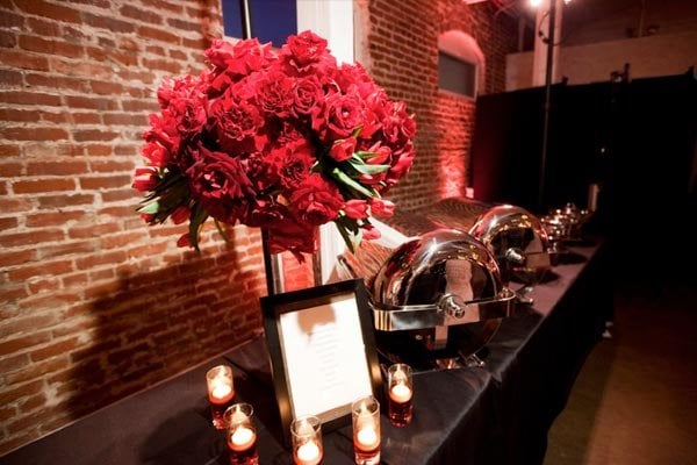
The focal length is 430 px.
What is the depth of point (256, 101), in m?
0.60
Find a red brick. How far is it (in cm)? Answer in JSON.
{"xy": [40, 270], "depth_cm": 119.4}
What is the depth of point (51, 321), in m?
1.23
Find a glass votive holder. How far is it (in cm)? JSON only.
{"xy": [400, 394], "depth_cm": 73.8}
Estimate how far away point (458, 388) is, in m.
0.83
